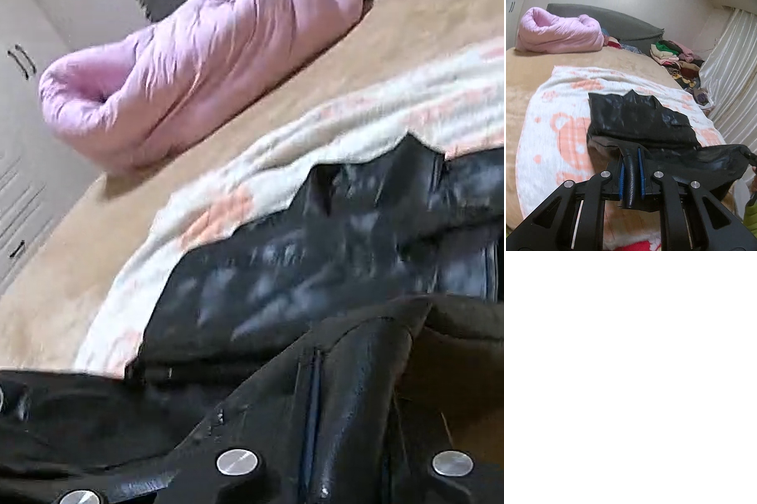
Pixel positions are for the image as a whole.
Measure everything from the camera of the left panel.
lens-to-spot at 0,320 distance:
121.1cm.
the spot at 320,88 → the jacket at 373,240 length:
65.0cm.
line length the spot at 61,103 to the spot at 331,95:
75.2cm.
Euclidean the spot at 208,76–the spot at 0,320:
81.1cm.
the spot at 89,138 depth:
123.0cm.
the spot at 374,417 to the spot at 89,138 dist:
126.7cm.
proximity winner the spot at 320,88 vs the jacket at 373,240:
The jacket at 373,240.
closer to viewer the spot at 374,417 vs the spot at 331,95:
The spot at 374,417.
